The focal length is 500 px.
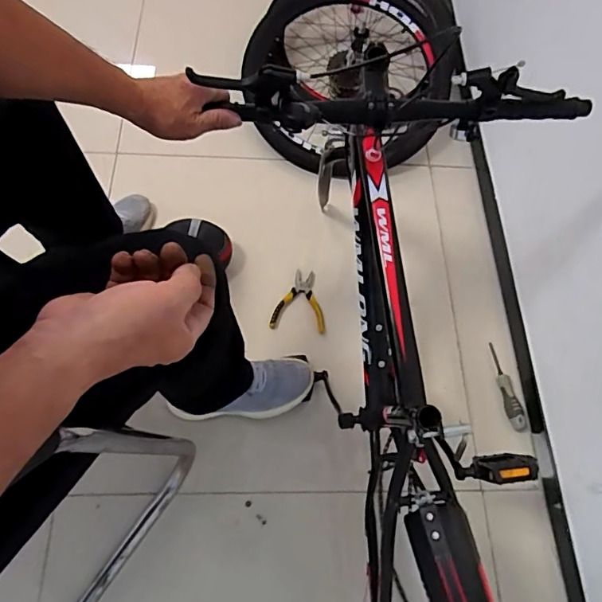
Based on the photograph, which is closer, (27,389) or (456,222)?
(27,389)

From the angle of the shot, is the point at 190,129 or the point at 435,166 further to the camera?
the point at 435,166

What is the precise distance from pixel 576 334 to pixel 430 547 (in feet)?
2.078

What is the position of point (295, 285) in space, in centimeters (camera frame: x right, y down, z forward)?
(-1.3, -3.5, 112.5)

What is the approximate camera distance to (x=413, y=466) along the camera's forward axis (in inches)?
34.07

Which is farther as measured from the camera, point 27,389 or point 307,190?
point 307,190

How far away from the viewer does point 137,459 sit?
3.120ft

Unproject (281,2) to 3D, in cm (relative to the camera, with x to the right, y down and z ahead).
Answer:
(-5.6, -85.6, 143.5)

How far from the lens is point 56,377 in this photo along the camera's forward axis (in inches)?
12.00

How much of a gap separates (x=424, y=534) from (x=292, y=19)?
134.1cm

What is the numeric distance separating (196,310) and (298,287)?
73.3cm

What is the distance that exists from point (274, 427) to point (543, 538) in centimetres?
55.4

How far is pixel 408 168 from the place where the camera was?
1350mm

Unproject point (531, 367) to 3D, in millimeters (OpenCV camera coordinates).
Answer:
(502, 145, 1088)

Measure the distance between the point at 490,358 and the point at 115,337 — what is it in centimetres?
94.6

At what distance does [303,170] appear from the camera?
4.215 feet

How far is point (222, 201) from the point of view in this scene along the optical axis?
1321mm

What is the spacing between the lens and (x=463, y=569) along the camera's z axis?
62.8 centimetres

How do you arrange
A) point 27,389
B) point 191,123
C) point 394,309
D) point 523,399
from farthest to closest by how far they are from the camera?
point 523,399
point 394,309
point 191,123
point 27,389

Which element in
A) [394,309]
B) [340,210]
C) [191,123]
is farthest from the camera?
[340,210]

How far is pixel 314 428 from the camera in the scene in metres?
1.008

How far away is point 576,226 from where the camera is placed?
108.1 cm

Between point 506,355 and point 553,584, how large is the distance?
43.7 centimetres
